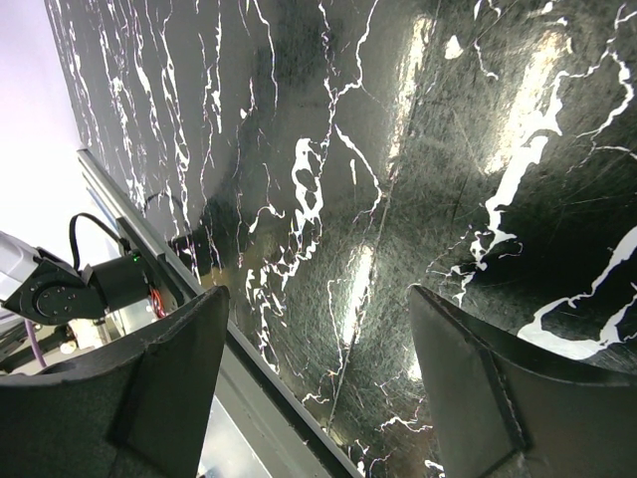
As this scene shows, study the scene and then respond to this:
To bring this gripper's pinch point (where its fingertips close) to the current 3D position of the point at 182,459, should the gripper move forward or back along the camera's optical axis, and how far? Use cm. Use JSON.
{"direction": "back", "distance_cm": 4.9}

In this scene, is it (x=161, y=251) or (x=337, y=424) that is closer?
(x=337, y=424)

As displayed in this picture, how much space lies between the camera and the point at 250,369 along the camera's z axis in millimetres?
361

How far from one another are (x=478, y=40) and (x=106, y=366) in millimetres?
128

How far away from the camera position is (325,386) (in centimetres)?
25.9

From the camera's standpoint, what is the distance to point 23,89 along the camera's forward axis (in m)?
0.566

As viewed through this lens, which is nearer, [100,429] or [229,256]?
[100,429]

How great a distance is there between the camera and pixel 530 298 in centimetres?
12.9

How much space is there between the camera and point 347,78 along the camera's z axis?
158mm

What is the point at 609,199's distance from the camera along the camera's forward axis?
10.3 centimetres

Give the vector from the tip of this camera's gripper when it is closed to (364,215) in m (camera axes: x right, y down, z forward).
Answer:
(0.021, -0.032, 0.027)

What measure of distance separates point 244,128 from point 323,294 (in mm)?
108

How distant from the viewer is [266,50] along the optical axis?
19.1 cm

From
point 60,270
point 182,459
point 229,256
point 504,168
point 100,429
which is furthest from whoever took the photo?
point 60,270

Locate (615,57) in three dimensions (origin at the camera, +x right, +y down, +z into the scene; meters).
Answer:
(0.070, -0.045, 0.093)

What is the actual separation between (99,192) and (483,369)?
27.12 inches

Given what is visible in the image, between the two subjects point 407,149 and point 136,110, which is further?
point 136,110

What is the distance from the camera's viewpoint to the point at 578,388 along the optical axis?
0.052 meters

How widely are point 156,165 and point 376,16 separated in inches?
11.65

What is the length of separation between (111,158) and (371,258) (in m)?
0.446

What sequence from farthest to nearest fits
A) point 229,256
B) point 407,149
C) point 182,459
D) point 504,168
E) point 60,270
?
1. point 60,270
2. point 229,256
3. point 407,149
4. point 504,168
5. point 182,459

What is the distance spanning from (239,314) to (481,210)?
0.248 m

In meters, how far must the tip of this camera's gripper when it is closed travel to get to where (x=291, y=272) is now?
0.095

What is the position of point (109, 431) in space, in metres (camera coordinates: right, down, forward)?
(-0.037, 0.032, 0.066)

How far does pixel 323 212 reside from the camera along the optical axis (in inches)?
7.80

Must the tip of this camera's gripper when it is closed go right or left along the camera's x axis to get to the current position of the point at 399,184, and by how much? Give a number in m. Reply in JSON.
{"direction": "right", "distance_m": 0.032}

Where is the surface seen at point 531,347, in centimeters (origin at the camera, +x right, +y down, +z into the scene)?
(4.7, 2.4, 8.8)
